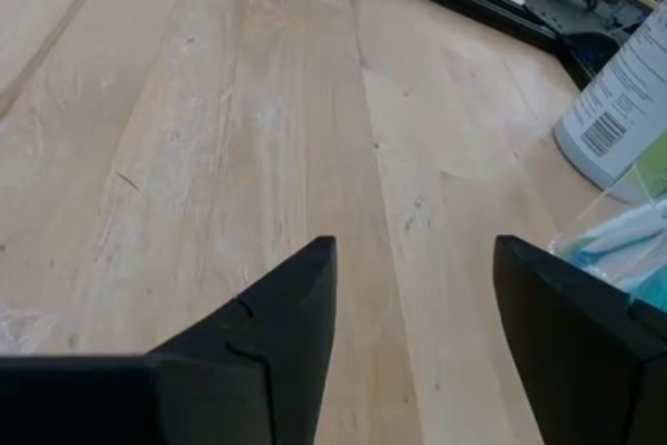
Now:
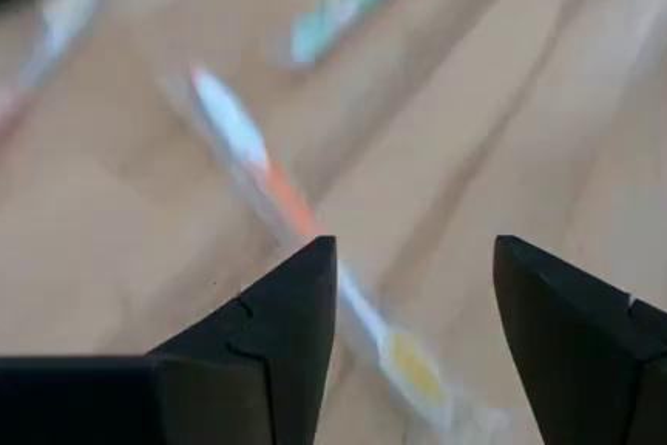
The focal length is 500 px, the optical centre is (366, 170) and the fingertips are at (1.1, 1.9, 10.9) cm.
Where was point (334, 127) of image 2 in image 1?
out of view
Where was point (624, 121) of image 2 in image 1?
[168, 55]
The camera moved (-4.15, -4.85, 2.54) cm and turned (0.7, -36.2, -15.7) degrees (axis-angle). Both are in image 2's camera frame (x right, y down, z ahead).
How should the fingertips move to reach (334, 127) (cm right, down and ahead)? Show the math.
Same point in image 1: out of view, so can't triangulate
Depth by eye ≈ 23.9 cm
Right of the camera = (x − centre x) × depth ÷ focal length = (334 − 366) × 23.9 ÷ 500 = -1.5 cm
Down from the camera = (y − centre y) × depth ÷ focal length = (127 − 170) × 23.9 ÷ 500 = -2.1 cm
From the fingertips = (right, down, depth) − fingertips = (-1.5, -2.1, 23.9) − (1.1, 1.9, 10.9) = (-2.6, -4.0, 13.0) cm
Would closing now pinch that exact spot? no
